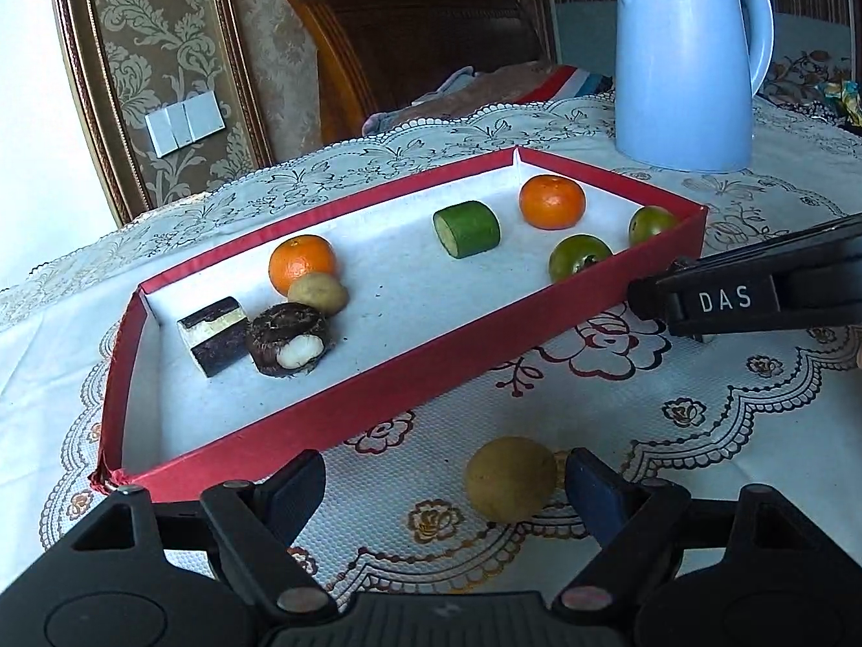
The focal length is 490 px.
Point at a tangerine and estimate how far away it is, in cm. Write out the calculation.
Pixel: (549, 201)
Opposite edges: (518, 202), (585, 202)
Apparent size = 585 - 518 = 67 px
Actual size ≈ 4.5 cm
Distance = focal length × actual size / apparent size = 490 × 4.5 / 67 = 32.9 cm
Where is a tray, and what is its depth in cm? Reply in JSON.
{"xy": [427, 320], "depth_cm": 25.1}
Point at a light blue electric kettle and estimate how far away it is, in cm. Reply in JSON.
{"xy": [690, 78], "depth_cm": 35.3}
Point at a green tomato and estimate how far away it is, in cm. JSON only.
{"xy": [574, 253], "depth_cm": 22.8}
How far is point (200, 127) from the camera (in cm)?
82.2
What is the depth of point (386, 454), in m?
0.184
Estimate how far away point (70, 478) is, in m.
0.189
